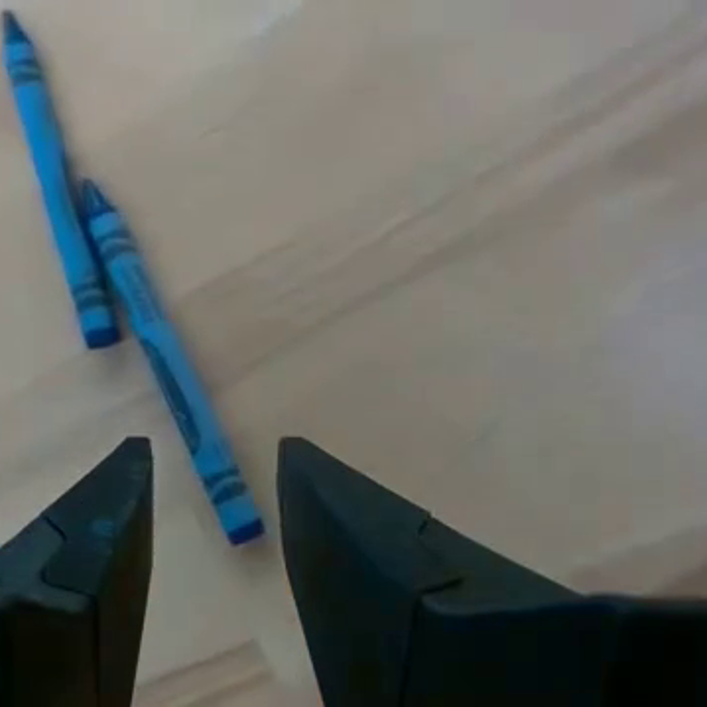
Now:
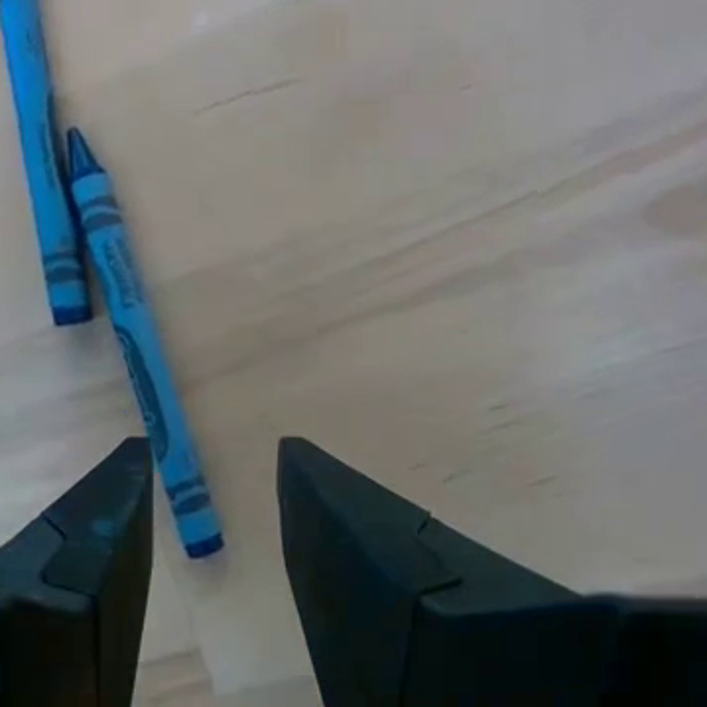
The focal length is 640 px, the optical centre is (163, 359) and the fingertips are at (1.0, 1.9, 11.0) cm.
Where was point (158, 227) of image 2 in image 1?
[169, 250]
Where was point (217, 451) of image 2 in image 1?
[247, 444]
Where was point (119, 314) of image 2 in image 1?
[141, 329]
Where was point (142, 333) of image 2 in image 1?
[166, 344]
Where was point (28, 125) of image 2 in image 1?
[48, 184]
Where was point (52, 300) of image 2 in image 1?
[83, 327]
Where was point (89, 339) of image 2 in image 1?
[120, 357]
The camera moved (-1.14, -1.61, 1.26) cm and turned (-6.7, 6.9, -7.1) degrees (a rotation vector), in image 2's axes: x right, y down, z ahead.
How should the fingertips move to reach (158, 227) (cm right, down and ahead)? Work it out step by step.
Match in image 1: (169, 250)
Lens distortion: small
Without the rotation = (169, 250) rotated by (6.7, -6.9, 7.1) degrees = (110, 167)
Parallax in y = 167 - 227 = -60 px
Pixels from centre = 167 - 359 = -192 px
Depth = (focal length * move down - pixels from centre * move ahead) / parallax = (640 * (-1.61) - (-192) * 1.26) / (-60) = (-1030.4 - (-241.92)) / (-60) = -788.48 / (-60) = 13.1 cm
Right of the camera = (x - centre x) * depth / focal length = (158 - 163) * 13.1 / 640 = -0.1 cm
Down from the camera = (y - centre y) * depth / focal length = (227 - 359) * 13.1 / 640 = -2.7 cm
Offset = (right, down, depth) - fingertips = (-0.1, -2.7, 13.1) - (1.0, 1.9, 11.0) = (-1.1, -4.6, 2.1) cm
Between the fingers? no
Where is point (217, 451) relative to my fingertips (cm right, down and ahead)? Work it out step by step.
Match in image 1: (247, 444)
Lens distortion: small
Without the rotation = (247, 444) rotated by (6.7, -6.9, 7.1) degrees = (163, 373)
Parallax in y = 373 - 451 = -78 px
Pixels from centre = 373 - 359 = 14 px
Depth = (focal length * move down - pixels from centre * move ahead) / parallax = (640 * (-1.61) - 14 * 1.26) / (-78) = (-1030.4 - 17.64) / (-78) = -1048.04 / (-78) = 13.4 cm
Right of the camera = (x - centre x) * depth / focal length = (217 - 163) * 13.4 / 640 = 1.1 cm
Down from the camera = (y - centre y) * depth / focal length = (451 - 359) * 13.4 / 640 = 1.9 cm
Offset = (right, down, depth) - fingertips = (1.1, 1.9, 13.4) - (1.0, 1.9, 11.0) = (0.1, 0.0, 2.4) cm
Between the fingers? no
